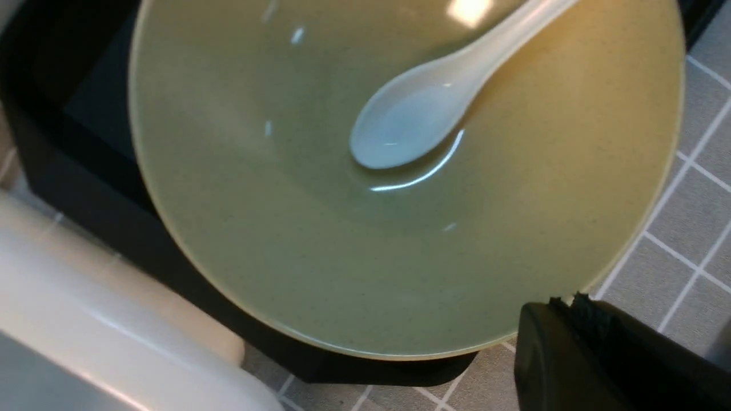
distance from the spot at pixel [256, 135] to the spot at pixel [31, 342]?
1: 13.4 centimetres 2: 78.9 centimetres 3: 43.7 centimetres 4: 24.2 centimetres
1
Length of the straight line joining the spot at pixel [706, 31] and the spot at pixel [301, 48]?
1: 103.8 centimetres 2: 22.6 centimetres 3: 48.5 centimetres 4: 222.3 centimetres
2
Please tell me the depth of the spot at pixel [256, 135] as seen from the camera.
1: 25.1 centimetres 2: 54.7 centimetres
1
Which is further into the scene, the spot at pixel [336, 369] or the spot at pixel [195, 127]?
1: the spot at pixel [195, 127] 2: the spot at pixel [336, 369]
2
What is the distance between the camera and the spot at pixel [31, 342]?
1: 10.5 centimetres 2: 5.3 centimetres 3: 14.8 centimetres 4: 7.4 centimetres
3
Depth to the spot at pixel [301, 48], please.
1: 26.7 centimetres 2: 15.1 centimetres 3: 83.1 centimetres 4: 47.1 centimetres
1
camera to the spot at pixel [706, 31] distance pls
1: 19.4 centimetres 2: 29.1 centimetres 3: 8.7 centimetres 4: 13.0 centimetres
2
